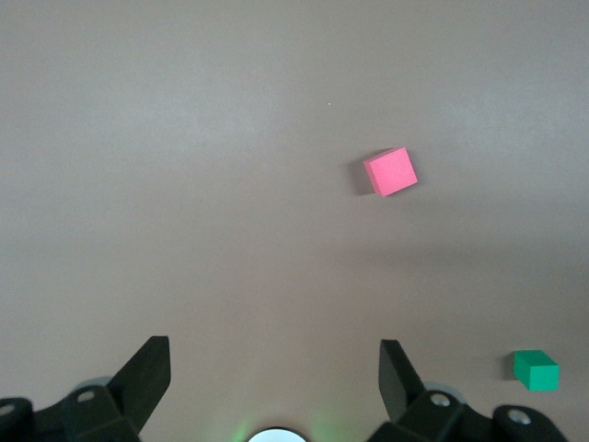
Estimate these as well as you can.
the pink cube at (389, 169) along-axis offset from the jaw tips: 40.5cm
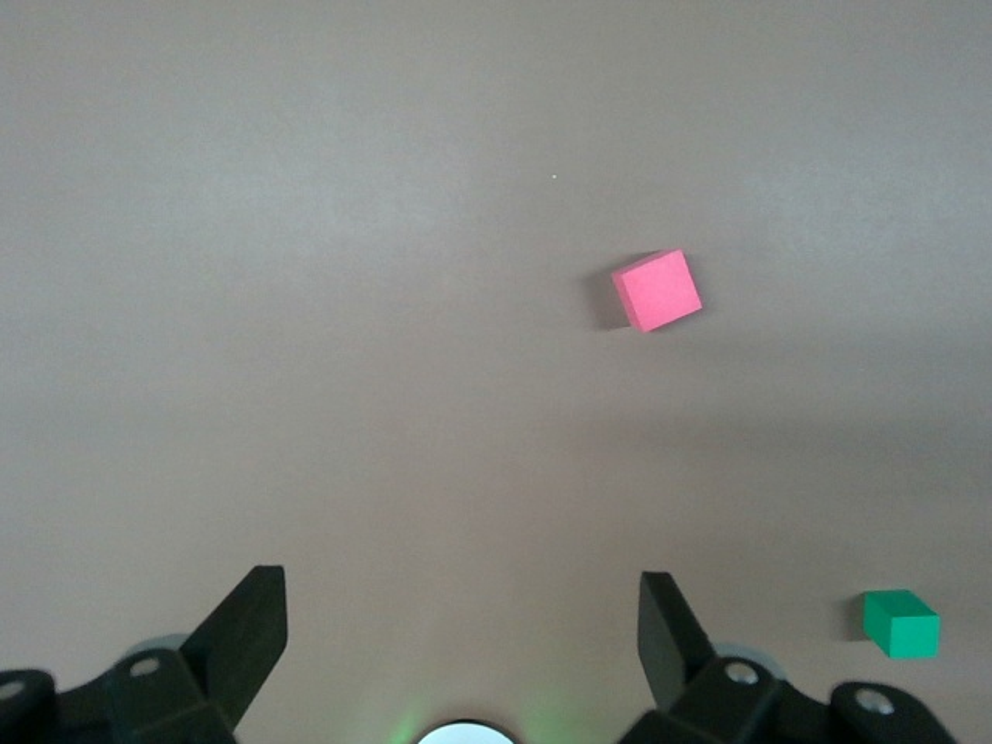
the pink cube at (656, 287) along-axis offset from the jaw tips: 40.6cm
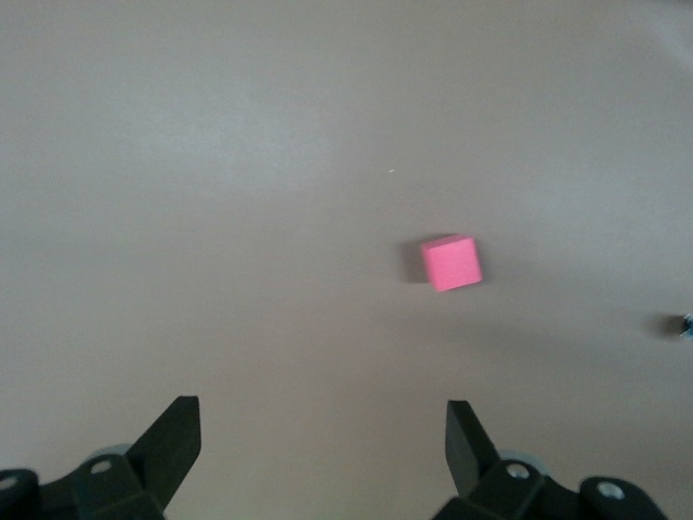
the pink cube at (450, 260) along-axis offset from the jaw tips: 38.9cm
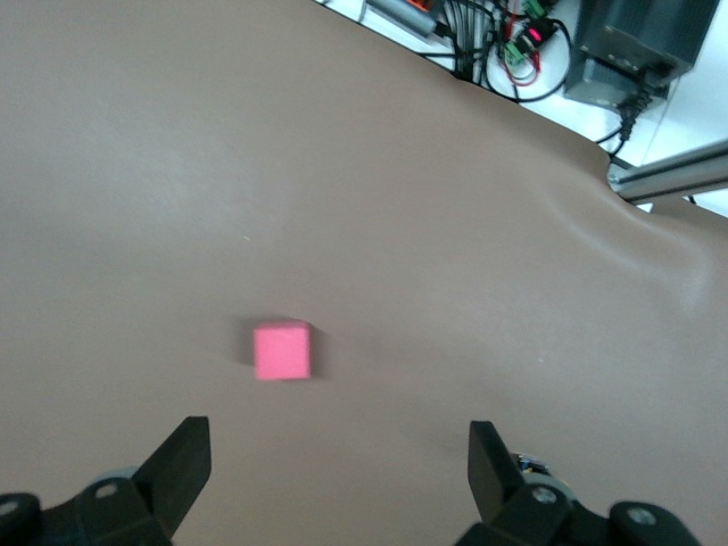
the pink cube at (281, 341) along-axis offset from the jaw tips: 35.2cm
